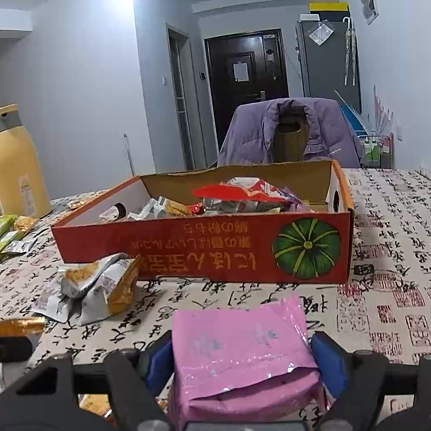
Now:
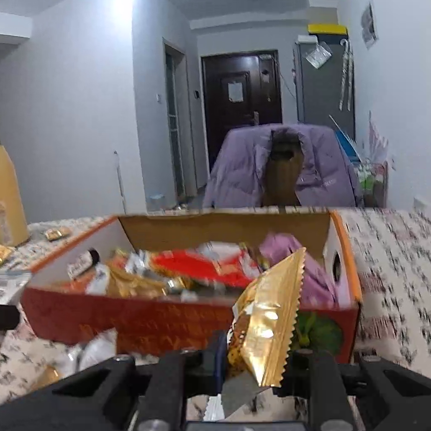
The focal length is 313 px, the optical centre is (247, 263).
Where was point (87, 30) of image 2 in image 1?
[90, 19]
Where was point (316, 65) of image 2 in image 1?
[319, 42]
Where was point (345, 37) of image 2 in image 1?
[347, 14]
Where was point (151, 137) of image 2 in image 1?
[159, 120]
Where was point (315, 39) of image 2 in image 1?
[317, 17]
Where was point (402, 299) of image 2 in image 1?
[397, 231]
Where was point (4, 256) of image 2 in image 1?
[30, 226]
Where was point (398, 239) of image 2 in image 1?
[397, 190]
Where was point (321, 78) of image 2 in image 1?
[324, 54]
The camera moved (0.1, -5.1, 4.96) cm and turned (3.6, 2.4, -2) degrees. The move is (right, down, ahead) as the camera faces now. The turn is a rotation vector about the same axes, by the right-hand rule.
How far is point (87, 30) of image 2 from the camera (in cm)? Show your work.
Same point in image 1: (90, 19)
Lens distortion: too large to triangulate
Estimated depth ≈ 205.8 cm
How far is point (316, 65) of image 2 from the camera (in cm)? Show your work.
Same point in image 1: (319, 42)
Lens distortion: too large to triangulate
Estimated depth ≈ 247.0 cm
